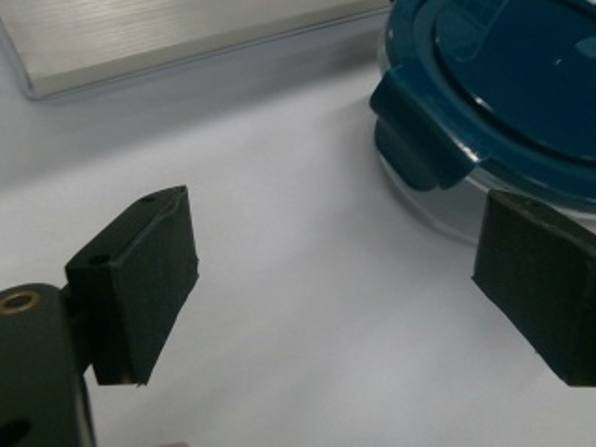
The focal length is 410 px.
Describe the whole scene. Two black gripper fingers are held apart over a plain white surface. A clear container with a blue clip-on lid is at the upper right, partly out of view. A flat, pale grey panel with a clear edge lies at the upper left.
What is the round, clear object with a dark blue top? It is a container with a clip-on lid.
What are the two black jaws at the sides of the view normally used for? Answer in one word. Gripping
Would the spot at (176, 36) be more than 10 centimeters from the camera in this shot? yes
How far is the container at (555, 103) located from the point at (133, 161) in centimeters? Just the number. 18.3
